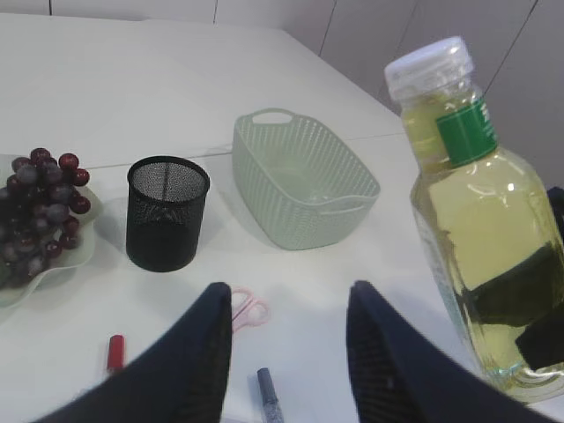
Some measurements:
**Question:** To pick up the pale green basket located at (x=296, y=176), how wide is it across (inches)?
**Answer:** The real width of the pale green basket located at (x=296, y=176) is roughly 9 inches.

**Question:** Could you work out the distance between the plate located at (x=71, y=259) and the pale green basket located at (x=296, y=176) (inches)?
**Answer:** The segment joining the plate located at (x=71, y=259) and the pale green basket located at (x=296, y=176) has a length of 15 inches.

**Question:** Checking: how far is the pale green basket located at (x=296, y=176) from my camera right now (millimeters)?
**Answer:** The distance from the camera to the pale green basket located at (x=296, y=176) is 694 millimeters.

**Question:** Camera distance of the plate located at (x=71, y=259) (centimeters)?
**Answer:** Along the camera's viewing axis, the plate located at (x=71, y=259) is 41 centimeters out.

